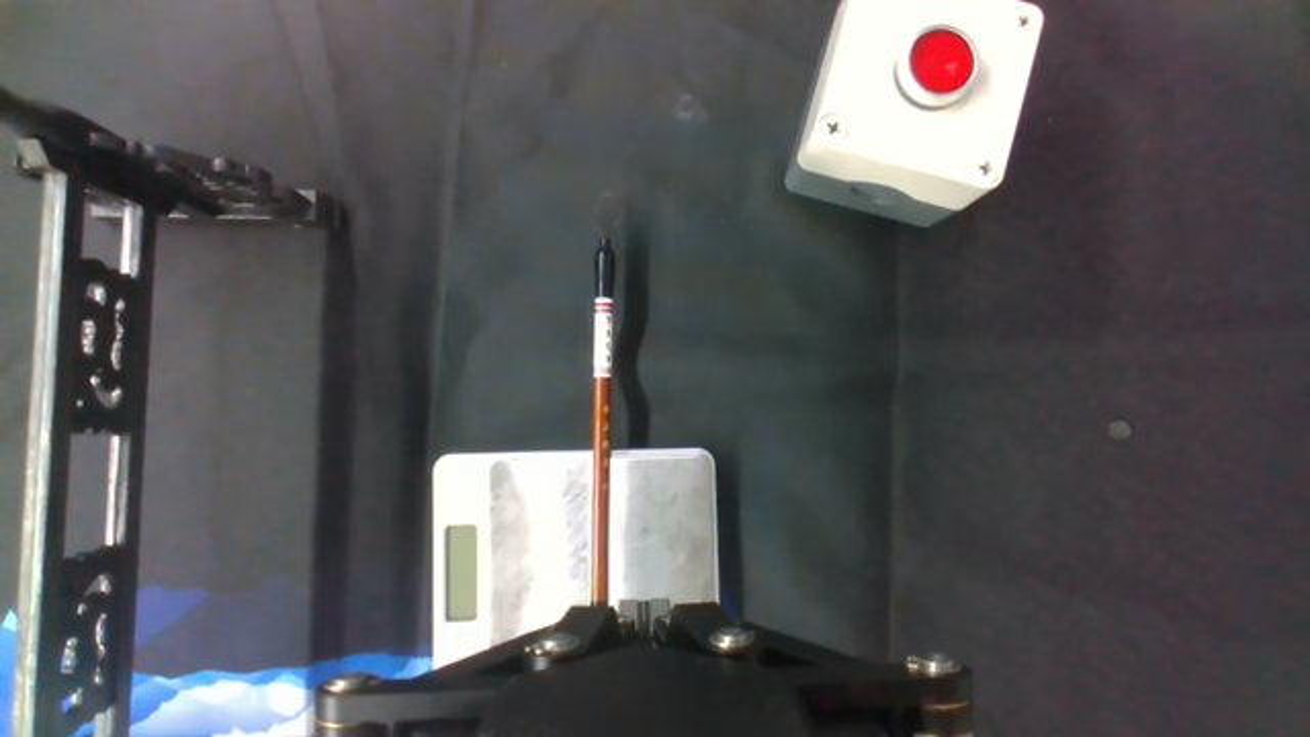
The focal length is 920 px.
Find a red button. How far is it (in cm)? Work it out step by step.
Pixel: (944, 52)
Endpoints: (919, 38), (964, 83)
Size in the image = √((964 - 919)² + (83 - 38)²) = 64 px
Physical size ≈ 2.4 cm
Depth = focal length · physical size / size in the image = 920 · 2.4 / 64 = 34.5 cm
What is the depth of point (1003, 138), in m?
0.35
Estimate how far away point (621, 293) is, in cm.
43.3
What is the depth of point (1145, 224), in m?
0.44
